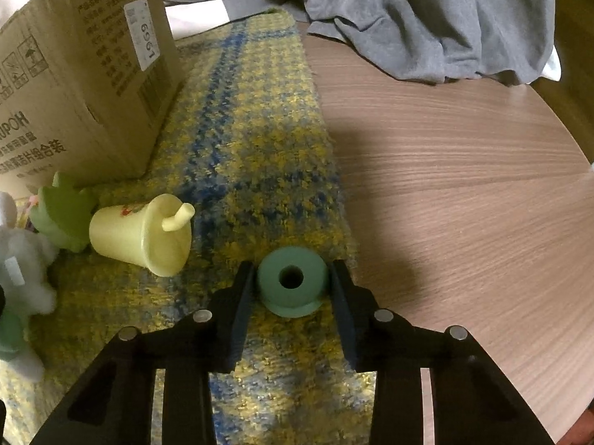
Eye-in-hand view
**Question:** If the gripper is at the image centre, which way, left or right, must it move in the image to reach the green soft toy located at (72, 211)?
**Answer:** Left.

**Question:** For the teal toy located at (293, 277) to have a smaller x coordinate than the green soft toy located at (72, 211), which way must the x-axis increase across the image: right or left?
**Answer:** Left.

